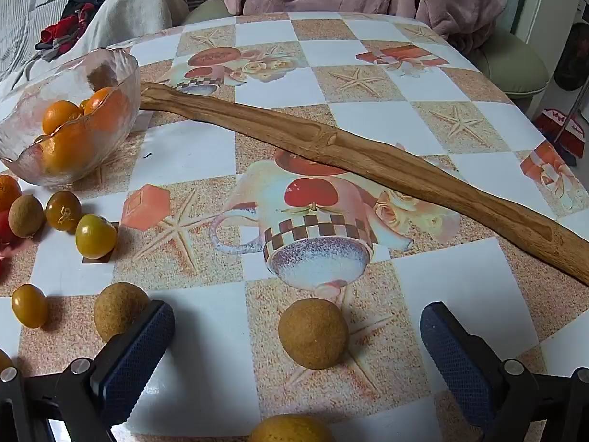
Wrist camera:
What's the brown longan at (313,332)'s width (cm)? For the brown longan at (313,332), the width is 2.3 centimeters.
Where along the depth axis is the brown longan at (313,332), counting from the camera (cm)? The brown longan at (313,332) sits 9.1 centimeters from the camera.
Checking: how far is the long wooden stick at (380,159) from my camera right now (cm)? The long wooden stick at (380,159) sits 15.4 centimeters from the camera.
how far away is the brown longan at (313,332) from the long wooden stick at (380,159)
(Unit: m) The Euclidean distance from the long wooden stick at (380,159) to the brown longan at (313,332) measures 0.102 meters.
